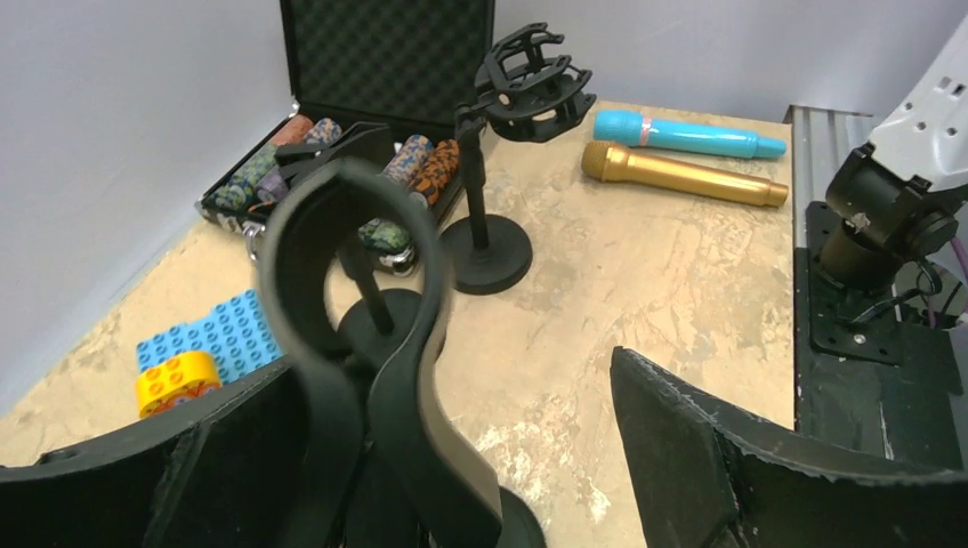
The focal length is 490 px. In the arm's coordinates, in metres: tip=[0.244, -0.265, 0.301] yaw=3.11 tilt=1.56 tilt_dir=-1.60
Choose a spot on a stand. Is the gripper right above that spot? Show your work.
Stand: at (485, 240)
Spot straight below the gripper: below the image
Offset right in the image: about -0.025 m
Offset up in the image: about 0.300 m
Image right, in the arm's axes = (cos(yaw), sin(yaw)) = (cos(3.11), sin(3.11)) = (-1.000, 0.032)
Image up, in the arm's axes = (-sin(yaw), cos(yaw)) = (-0.032, -1.000)
Move = offset right * image right + offset up * image up = -0.025 * (-1.000, 0.032) + 0.300 * (-0.032, -1.000) = (0.015, -0.301) m
Target = tip + move = (0.244, -0.265) + (0.015, -0.301) = (0.259, -0.566) m
Length of the move = sqrt(0.015^2 + (-0.301)^2) = 0.301 m
Lined up (within 0.02 m)? 0.301 >= 0.02, so no
